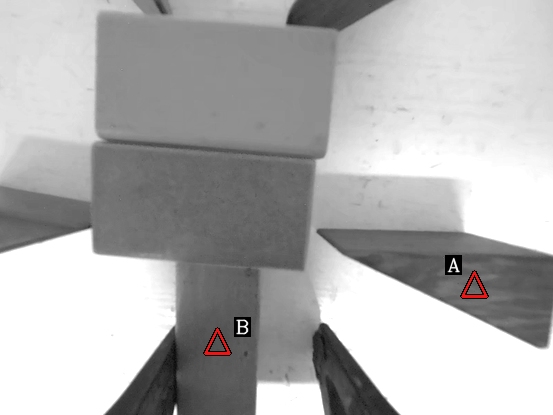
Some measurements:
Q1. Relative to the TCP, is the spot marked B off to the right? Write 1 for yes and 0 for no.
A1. 0

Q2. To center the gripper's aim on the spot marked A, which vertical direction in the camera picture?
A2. up

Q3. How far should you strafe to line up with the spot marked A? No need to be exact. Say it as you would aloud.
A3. right: five centimetres

